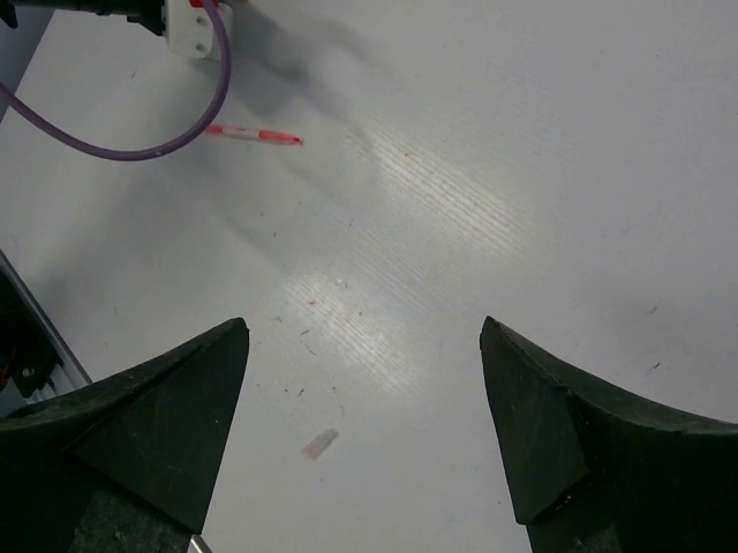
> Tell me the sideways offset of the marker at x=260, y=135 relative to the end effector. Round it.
11 cm to the left.
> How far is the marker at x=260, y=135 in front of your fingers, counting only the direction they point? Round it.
30 cm.
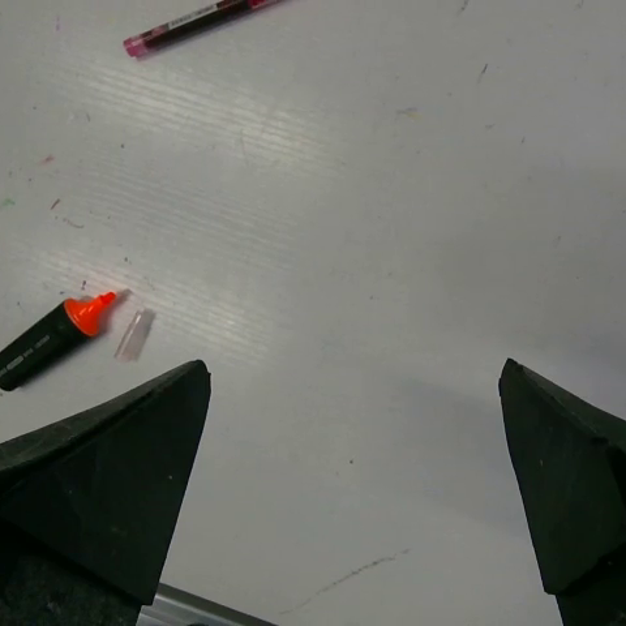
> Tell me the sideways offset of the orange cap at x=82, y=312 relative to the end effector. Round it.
17 cm to the left.
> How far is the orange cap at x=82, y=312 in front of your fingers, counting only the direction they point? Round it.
12 cm.
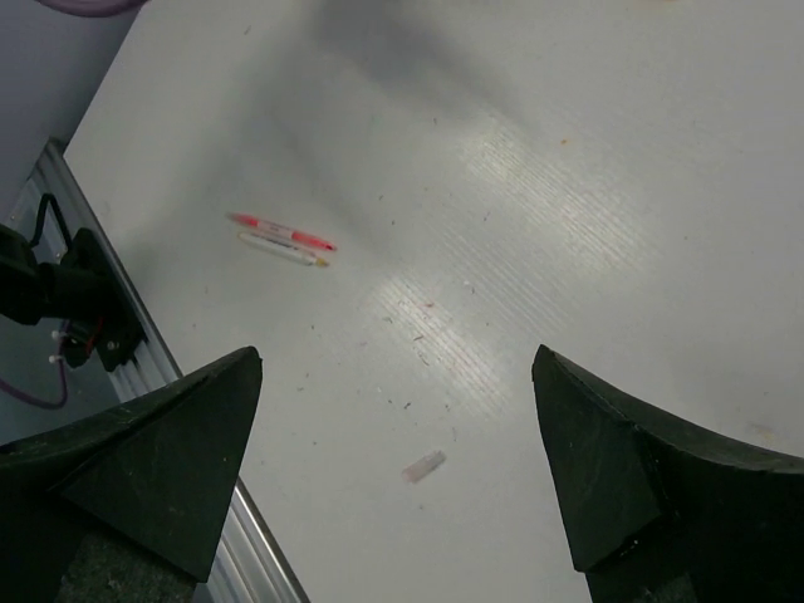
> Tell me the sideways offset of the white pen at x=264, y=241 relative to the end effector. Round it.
14 cm to the left.
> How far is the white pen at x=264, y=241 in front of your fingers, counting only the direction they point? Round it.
27 cm.
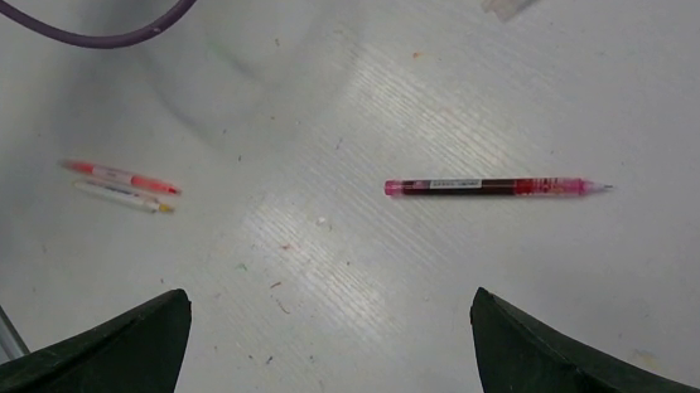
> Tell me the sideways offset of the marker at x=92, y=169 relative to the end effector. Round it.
22 cm to the left.
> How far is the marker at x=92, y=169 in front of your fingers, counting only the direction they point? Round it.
24 cm.
